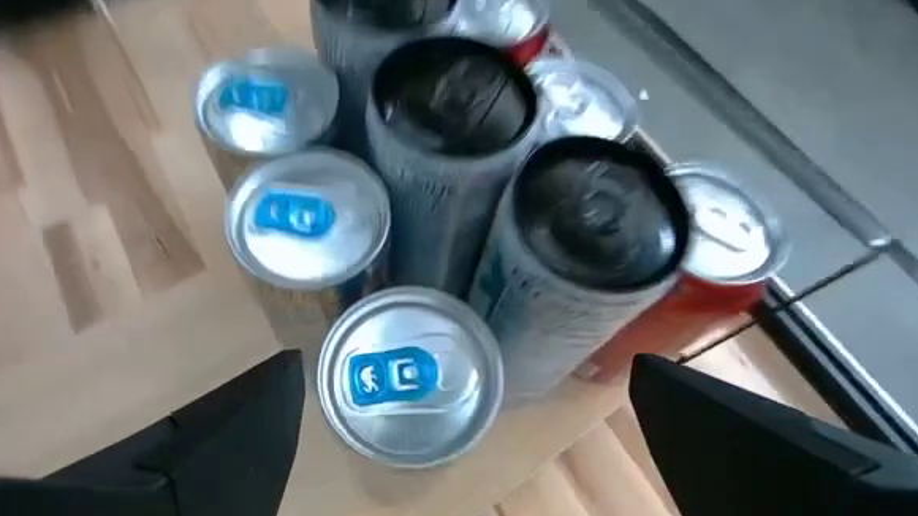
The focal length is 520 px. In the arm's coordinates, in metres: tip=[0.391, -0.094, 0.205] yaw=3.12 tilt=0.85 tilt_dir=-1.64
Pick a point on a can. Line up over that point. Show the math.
Can: pixel (410, 368)
Where the gripper would land: (462, 414)
Offset right in the picture ≈ -0.014 m
Offset up in the picture ≈ 0.012 m
Picture right, in the arm's axes = (cos(yaw), sin(yaw)) = (cos(3.12), sin(3.12)) = (-1.000, 0.022)
Picture up, in the arm's axes = (-sin(yaw), cos(yaw)) = (-0.022, -1.000)
Move = offset right * picture right + offset up * picture up = -0.014 * (-1.000, 0.022) + 0.012 * (-0.022, -1.000) = (0.014, -0.012) m
Target = tip + move = (0.391, -0.094) + (0.014, -0.012) = (0.405, -0.106) m
Distance to move = sqrt(0.014^2 + (-0.012)^2) = 0.018 m
Lined up before the move (within 0.02 m)? 0.018 < 0.02, so yes
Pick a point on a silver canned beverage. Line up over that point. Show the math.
Silver canned beverage: pixel (451, 116)
Where the gripper would land: (462, 414)
Offset right in the picture ≈ -0.004 m
Offset up in the picture ≈ 0.087 m
Picture right, in the arm's axes = (cos(yaw), sin(yaw)) = (cos(3.12), sin(3.12)) = (-1.000, 0.022)
Picture up, in the arm's axes = (-sin(yaw), cos(yaw)) = (-0.022, -1.000)
Move = offset right * picture right + offset up * picture up = -0.004 * (-1.000, 0.022) + 0.087 * (-0.022, -1.000) = (0.002, -0.087) m
Target = tip + move = (0.391, -0.094) + (0.002, -0.087) = (0.393, -0.181) m
Distance to move = sqrt(0.002^2 + (-0.087)^2) = 0.087 m
Lined up before the move (within 0.02 m)? 0.087 >= 0.02, so no
